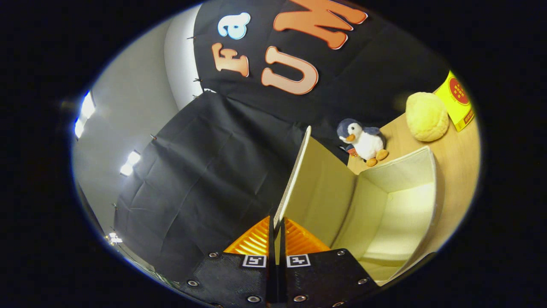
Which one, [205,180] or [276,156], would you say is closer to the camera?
[205,180]

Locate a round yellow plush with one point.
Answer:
(426, 116)

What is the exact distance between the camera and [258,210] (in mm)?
805

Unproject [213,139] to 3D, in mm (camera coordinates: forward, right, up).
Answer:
(994, -492, 177)

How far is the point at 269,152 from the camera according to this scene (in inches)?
39.58

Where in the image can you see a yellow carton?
[457,99]

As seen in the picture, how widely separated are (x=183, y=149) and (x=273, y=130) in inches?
28.95

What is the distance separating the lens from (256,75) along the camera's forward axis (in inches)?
27.92

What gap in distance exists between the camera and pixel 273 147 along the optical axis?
3.377 ft

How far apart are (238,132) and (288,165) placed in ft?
1.58

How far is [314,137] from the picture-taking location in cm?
98.6

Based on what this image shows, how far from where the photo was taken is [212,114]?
1.11 m

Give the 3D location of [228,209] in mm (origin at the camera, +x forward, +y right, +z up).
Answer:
(774, -300, -353)

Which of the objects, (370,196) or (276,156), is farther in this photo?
(276,156)

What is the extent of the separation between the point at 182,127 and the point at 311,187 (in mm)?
1274

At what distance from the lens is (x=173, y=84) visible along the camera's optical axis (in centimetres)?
143.2

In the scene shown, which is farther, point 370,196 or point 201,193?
point 201,193

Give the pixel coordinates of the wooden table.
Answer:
[460, 166]

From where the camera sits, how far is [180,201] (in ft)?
2.42

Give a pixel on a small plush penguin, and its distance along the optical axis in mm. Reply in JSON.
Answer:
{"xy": [363, 142], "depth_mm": 445}

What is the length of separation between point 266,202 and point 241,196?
161 millimetres

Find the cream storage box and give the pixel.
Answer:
[397, 205]
